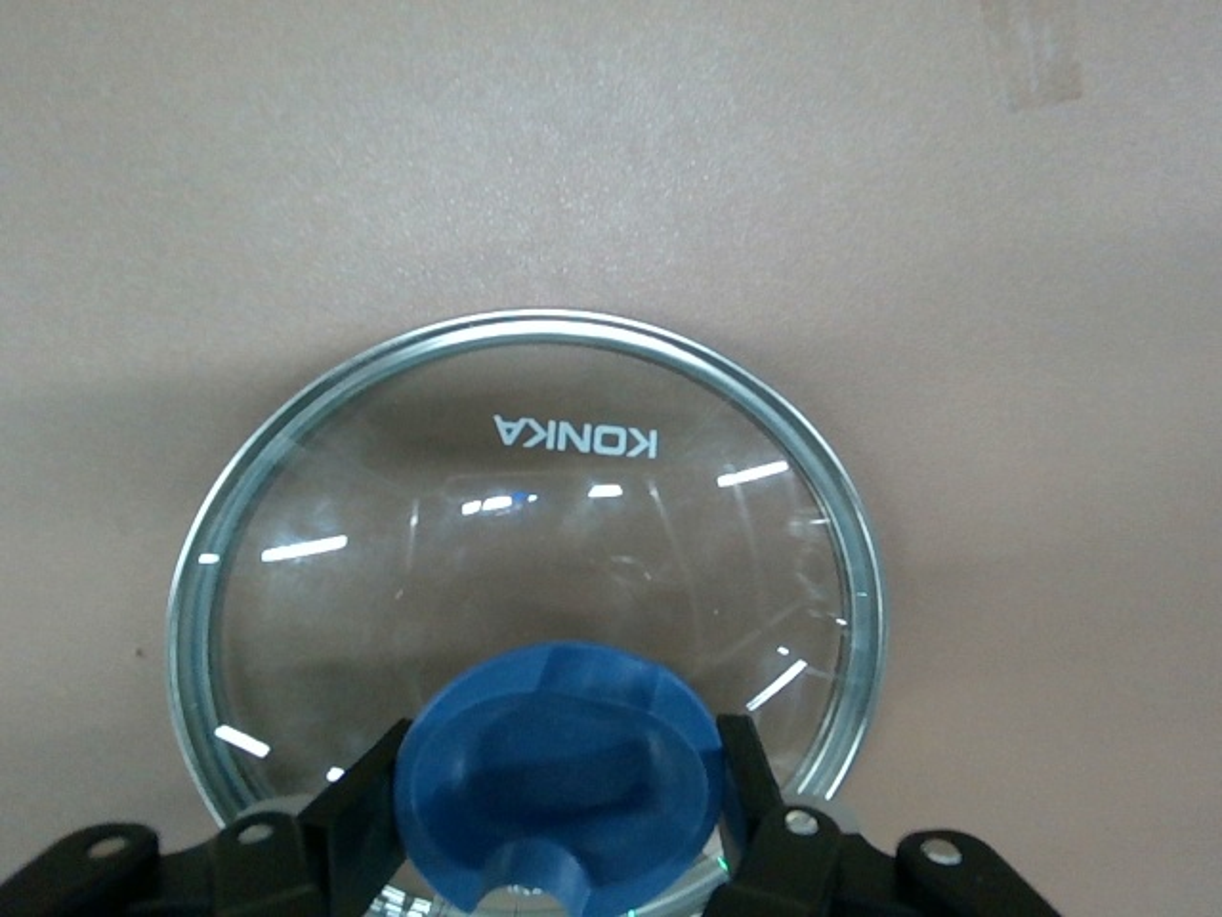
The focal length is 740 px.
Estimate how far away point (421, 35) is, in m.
0.154
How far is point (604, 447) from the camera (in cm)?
17.7
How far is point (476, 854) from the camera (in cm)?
13.7
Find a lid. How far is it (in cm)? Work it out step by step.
Pixel: (503, 482)
Endpoints: (177, 574), (871, 544)
Size in pixels = sqrt((871 - 177)**2 + (574 - 544)**2) = 695 px
Physical size ~ 16.6 cm
Depth = focal length * physical size / size in pixels = 740 * 16.6 / 695 = 17.7 cm
